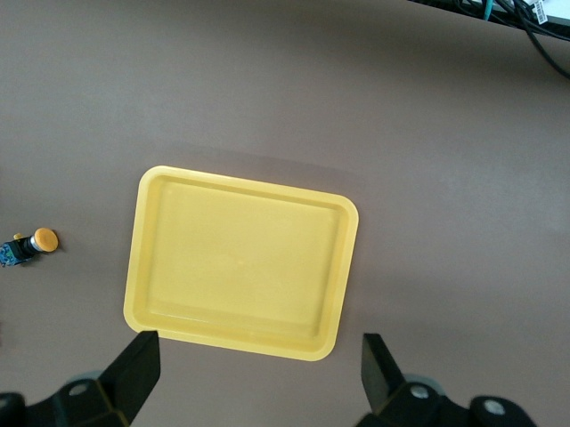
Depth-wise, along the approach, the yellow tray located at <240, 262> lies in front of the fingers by 38.3 cm.
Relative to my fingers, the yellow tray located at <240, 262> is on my left.
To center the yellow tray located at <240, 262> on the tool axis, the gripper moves 5.9 cm left and 6.2 cm down.
